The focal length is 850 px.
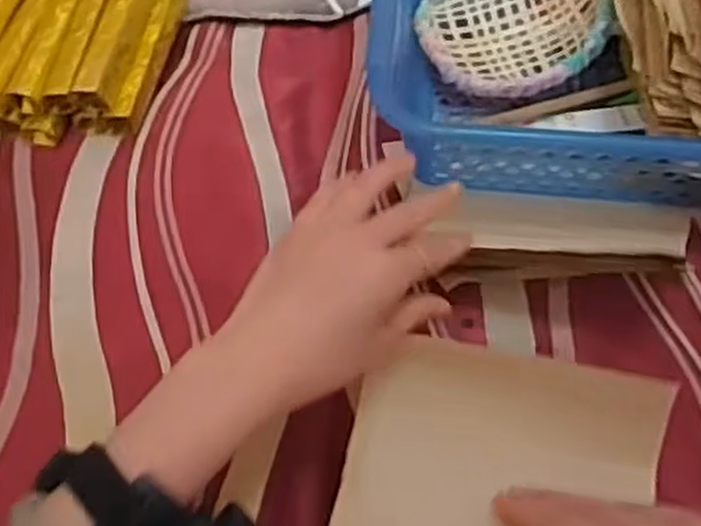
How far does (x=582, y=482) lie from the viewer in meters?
0.429

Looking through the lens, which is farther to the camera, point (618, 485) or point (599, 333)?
point (599, 333)

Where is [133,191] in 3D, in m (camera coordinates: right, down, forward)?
(-0.144, -0.047, 0.556)

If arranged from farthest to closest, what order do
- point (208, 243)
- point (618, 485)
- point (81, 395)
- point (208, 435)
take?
1. point (208, 243)
2. point (81, 395)
3. point (618, 485)
4. point (208, 435)

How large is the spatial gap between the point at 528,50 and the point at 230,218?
0.240 meters

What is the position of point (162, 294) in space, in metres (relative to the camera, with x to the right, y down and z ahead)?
(-0.113, 0.018, 0.510)

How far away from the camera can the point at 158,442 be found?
1.172ft

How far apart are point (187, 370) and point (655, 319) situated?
0.272m

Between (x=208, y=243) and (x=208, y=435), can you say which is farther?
(x=208, y=243)

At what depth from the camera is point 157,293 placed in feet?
1.674

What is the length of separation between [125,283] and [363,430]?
0.584 feet

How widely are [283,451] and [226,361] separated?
0.100 metres

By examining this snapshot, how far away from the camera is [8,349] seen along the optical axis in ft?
1.616

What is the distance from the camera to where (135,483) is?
35.1cm

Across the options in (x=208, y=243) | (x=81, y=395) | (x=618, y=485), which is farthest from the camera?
(x=208, y=243)

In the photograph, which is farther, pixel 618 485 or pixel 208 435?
pixel 618 485

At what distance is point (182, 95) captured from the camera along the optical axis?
0.600 meters

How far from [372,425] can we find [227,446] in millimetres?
99

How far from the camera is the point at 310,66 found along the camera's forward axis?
2.014ft

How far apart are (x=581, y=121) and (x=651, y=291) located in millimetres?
131

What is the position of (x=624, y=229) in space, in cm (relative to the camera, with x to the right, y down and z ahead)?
(16.1, -2.0, 50.5)

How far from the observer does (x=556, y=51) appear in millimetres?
583

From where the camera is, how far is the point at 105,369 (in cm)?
48.1
